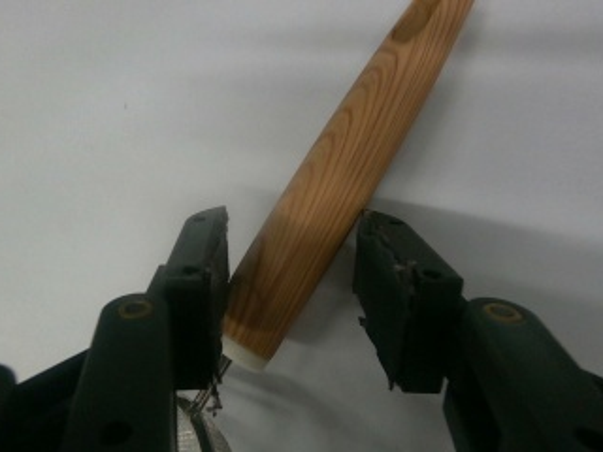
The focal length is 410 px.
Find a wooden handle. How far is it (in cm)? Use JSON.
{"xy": [336, 177], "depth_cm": 11.3}
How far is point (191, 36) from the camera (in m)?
0.159
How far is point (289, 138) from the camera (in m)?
0.135
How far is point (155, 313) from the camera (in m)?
0.069
